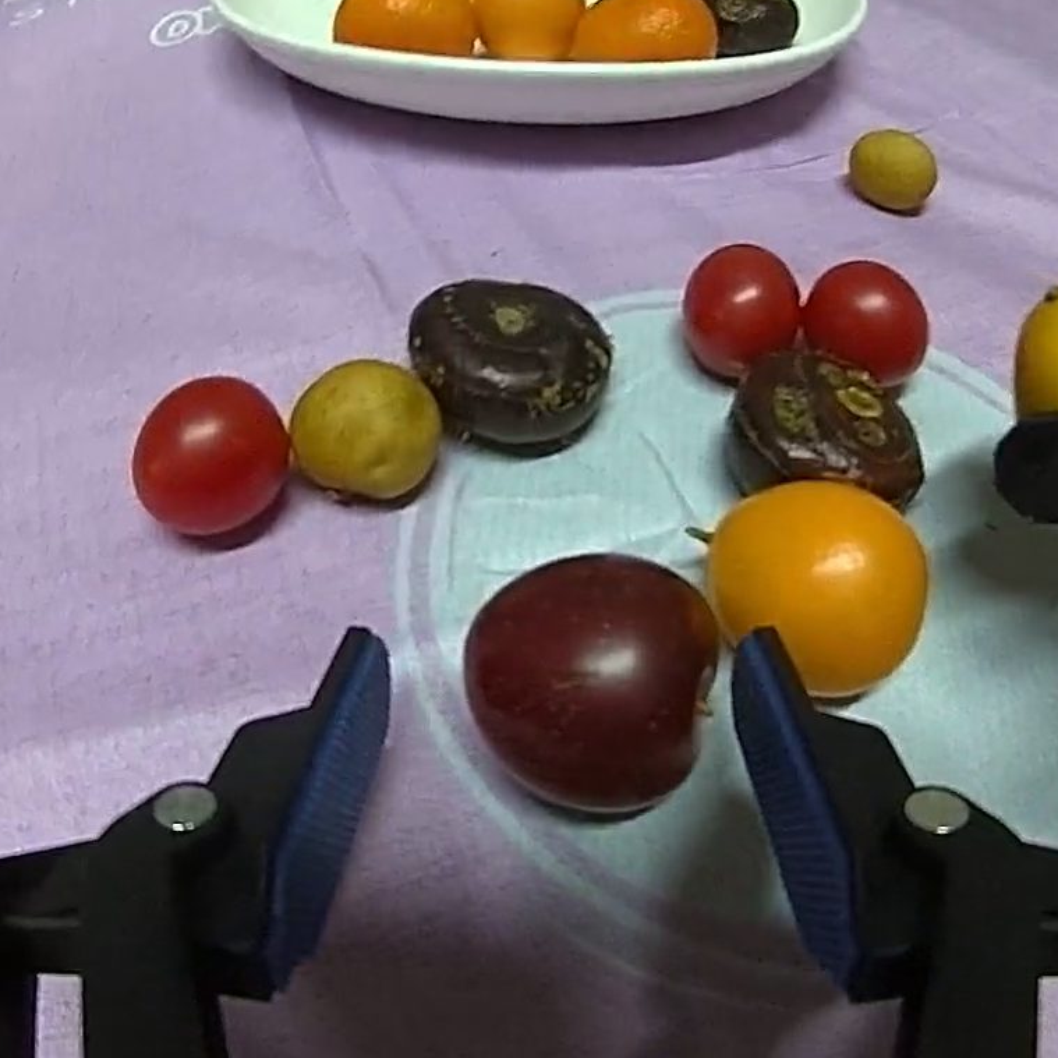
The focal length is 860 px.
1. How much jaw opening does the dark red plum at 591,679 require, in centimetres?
3.5 centimetres.
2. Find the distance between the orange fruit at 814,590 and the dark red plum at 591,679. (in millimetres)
38 millimetres.
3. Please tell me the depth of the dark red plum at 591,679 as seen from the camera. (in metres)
0.111 metres.
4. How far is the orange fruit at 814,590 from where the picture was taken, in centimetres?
12.5 centimetres.
